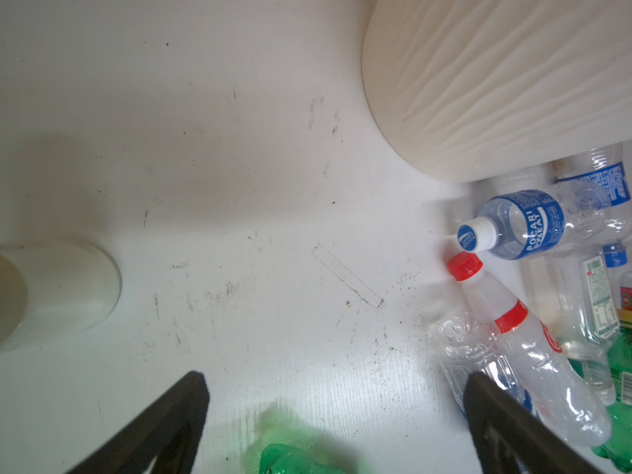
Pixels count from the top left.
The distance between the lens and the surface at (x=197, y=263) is 0.231 m.
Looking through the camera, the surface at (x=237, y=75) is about 0.248 m away.
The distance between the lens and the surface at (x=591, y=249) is 0.248 m.
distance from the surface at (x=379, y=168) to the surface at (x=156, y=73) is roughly 0.213 m
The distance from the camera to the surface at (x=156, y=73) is 0.236 m.
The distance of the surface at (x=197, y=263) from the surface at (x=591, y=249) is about 0.380 m.
